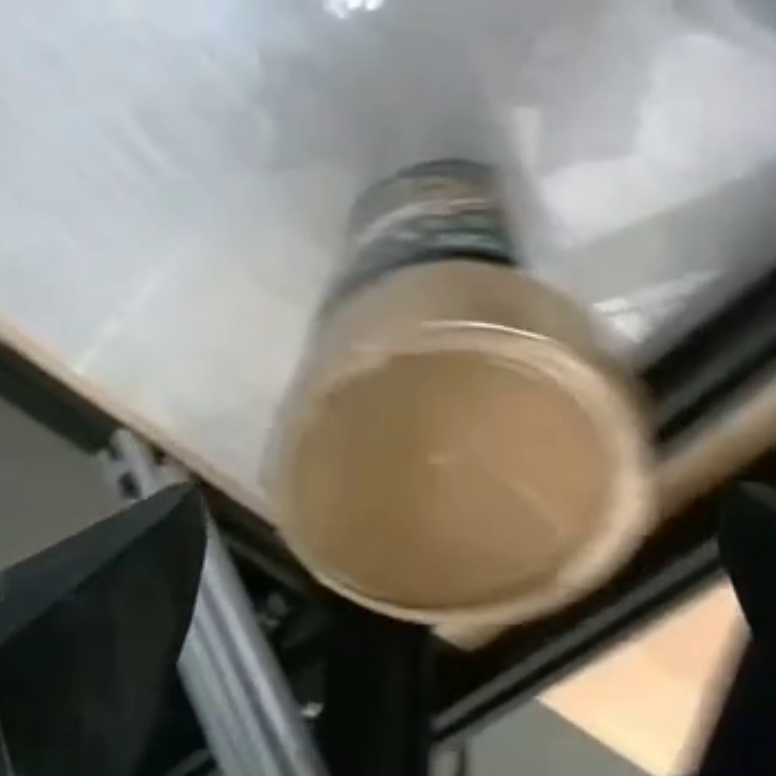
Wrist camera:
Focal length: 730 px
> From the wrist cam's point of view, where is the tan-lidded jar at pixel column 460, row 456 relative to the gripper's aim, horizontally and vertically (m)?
0.002 meters to the left, 0.005 meters up
